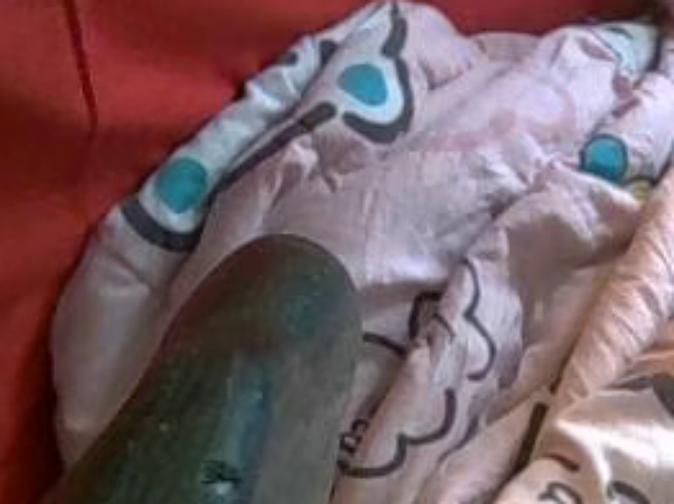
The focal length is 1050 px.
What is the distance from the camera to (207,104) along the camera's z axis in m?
0.457

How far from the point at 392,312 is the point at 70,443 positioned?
0.147 meters

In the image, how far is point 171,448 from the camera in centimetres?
6.9

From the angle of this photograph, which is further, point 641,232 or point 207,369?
point 641,232

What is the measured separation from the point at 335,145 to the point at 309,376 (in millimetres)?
381

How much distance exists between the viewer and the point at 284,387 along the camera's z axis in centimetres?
7.8

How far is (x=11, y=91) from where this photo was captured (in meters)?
0.342

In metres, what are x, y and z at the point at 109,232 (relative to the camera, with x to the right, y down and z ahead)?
(-0.091, -0.008, 0.445)

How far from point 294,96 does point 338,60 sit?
3.0 cm

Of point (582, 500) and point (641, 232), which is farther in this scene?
point (641, 232)

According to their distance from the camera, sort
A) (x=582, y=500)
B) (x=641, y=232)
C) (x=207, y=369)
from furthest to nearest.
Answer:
(x=641, y=232) → (x=582, y=500) → (x=207, y=369)

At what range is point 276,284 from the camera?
9.4 centimetres

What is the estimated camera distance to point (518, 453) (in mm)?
394

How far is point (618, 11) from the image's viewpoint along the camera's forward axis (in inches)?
30.38

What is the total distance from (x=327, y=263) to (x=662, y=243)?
0.356 metres

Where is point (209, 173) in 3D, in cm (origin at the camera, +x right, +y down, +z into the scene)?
(-5.3, -3.4, 45.9)

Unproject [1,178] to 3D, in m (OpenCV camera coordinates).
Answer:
(-0.110, -0.025, 0.366)

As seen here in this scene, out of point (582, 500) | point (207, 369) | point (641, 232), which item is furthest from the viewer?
point (641, 232)

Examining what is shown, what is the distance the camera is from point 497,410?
0.419 meters

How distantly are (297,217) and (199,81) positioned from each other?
6.9cm

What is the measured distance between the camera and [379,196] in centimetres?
45.7

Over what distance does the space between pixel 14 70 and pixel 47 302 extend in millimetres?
131
